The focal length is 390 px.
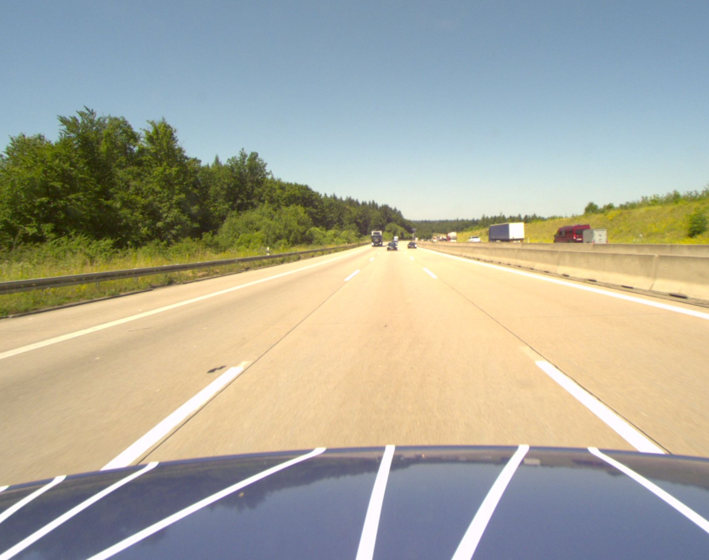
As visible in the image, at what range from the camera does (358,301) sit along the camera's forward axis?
11.4 meters

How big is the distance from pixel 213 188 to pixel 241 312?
70.3m

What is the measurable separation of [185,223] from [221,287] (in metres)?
38.5

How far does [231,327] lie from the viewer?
858 cm

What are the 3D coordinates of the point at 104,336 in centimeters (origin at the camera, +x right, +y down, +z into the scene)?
(-473, 105, 820)

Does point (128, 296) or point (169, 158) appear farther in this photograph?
point (169, 158)

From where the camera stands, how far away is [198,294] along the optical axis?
14490 mm

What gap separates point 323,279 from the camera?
18.6 m

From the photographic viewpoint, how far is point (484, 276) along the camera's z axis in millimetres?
17123

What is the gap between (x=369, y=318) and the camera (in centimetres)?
879

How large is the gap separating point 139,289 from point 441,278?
11658 millimetres

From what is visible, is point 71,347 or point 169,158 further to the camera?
point 169,158

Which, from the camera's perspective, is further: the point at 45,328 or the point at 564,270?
the point at 564,270

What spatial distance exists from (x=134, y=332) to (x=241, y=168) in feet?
228

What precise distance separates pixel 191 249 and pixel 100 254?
33.9 feet

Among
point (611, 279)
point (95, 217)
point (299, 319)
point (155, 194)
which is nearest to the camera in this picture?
point (299, 319)

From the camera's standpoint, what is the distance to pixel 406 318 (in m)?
8.69

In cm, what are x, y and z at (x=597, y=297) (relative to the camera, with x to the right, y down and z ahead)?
(650, 46, 1000)

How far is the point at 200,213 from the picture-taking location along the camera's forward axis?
57315mm

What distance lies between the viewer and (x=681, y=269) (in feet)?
28.7

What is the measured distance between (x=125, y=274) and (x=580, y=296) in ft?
48.9

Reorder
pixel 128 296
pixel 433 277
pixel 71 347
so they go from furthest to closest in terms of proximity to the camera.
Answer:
pixel 433 277 → pixel 128 296 → pixel 71 347

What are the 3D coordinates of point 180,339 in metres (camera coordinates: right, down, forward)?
(-3.11, 1.05, 7.65)
